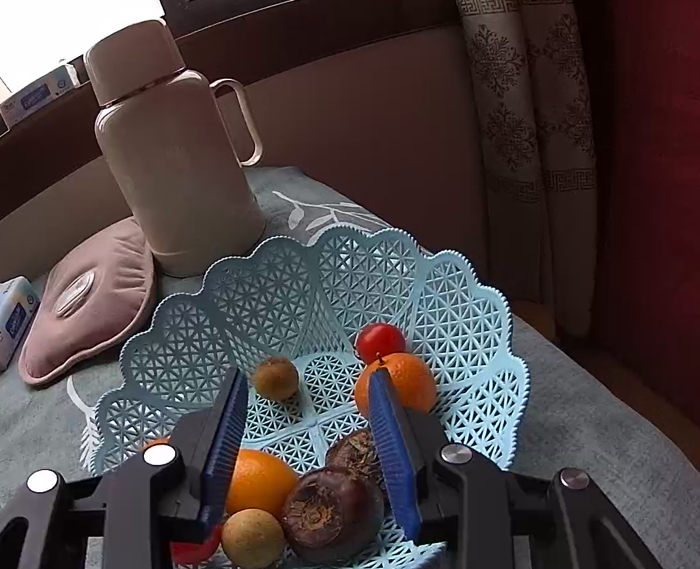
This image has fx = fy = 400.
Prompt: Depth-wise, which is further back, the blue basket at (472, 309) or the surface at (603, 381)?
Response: the surface at (603, 381)

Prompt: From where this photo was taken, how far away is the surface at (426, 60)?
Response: around 0.695m

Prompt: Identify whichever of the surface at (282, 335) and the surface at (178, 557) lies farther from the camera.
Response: the surface at (282, 335)

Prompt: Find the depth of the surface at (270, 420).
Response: around 0.215m

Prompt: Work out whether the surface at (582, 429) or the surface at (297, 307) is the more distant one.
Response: the surface at (297, 307)

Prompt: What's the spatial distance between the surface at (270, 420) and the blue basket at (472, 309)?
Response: around 0.126m

